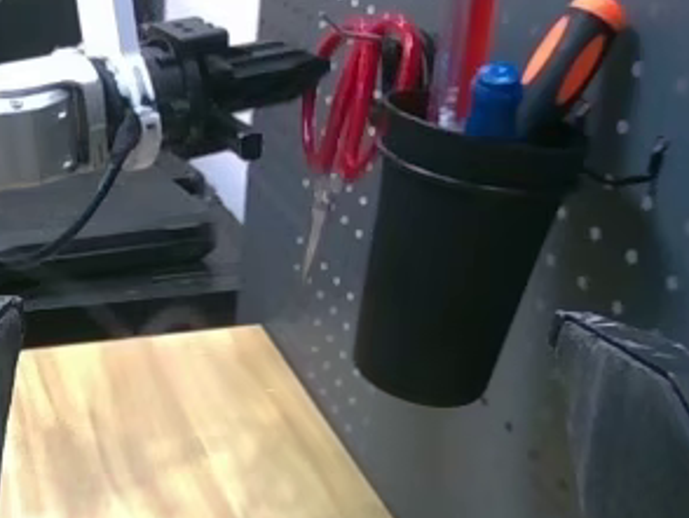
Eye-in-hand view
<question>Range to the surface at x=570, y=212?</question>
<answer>Around 44.1 centimeters.</answer>
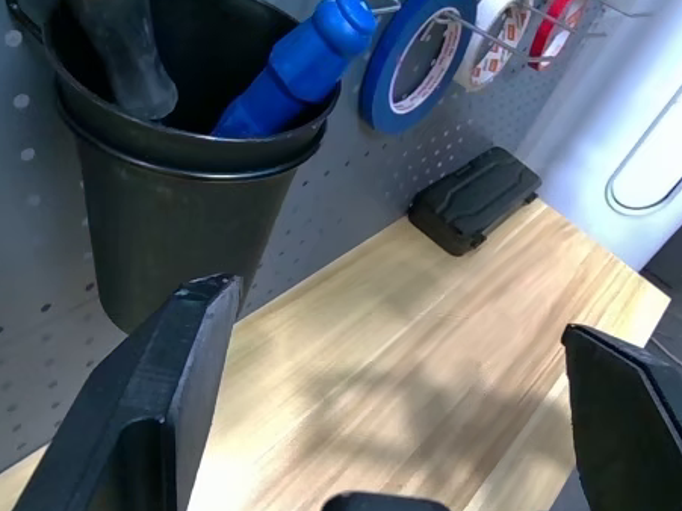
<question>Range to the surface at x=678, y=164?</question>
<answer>Around 96.1 centimeters.</answer>
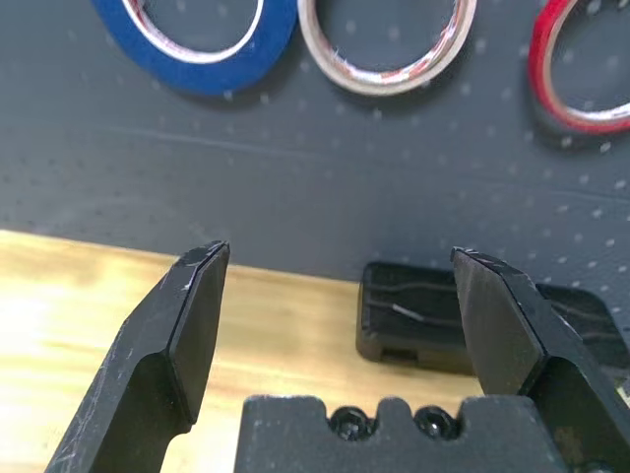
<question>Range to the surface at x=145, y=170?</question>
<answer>Around 30.6 centimeters.</answer>
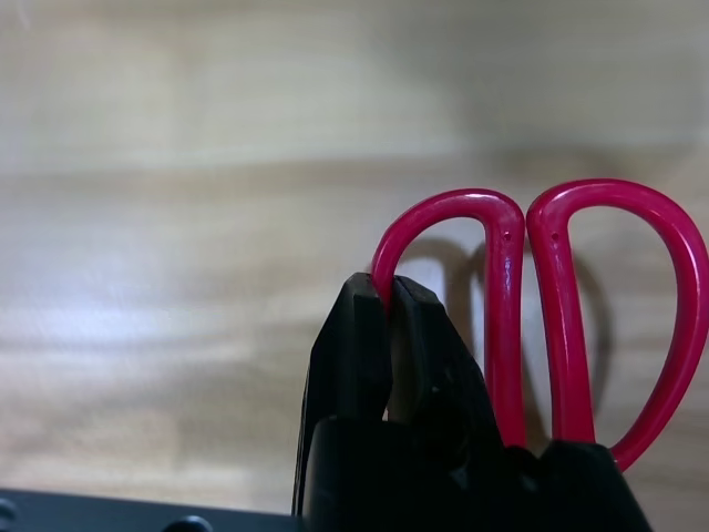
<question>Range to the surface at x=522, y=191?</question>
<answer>Around 14.3 centimeters.</answer>
